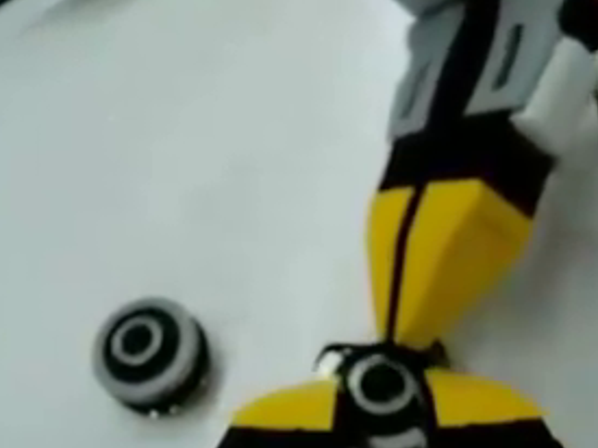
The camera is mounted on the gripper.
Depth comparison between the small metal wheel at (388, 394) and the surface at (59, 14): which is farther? The surface at (59, 14)
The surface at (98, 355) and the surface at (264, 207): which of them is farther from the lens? The surface at (264, 207)
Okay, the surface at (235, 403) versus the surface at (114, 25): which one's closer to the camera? The surface at (235, 403)
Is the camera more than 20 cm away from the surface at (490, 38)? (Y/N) N
